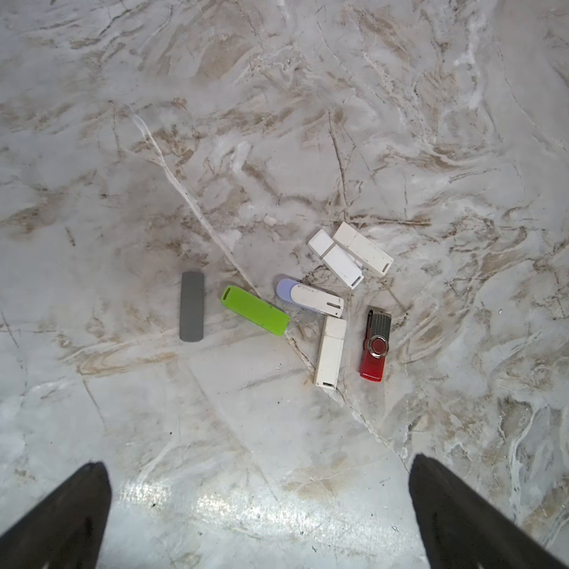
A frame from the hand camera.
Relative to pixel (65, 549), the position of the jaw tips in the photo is higher.
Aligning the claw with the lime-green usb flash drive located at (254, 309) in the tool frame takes 0.01 m left and 0.04 m down.
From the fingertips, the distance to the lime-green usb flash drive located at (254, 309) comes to 0.17 m.
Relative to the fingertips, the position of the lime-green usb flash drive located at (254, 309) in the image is higher.
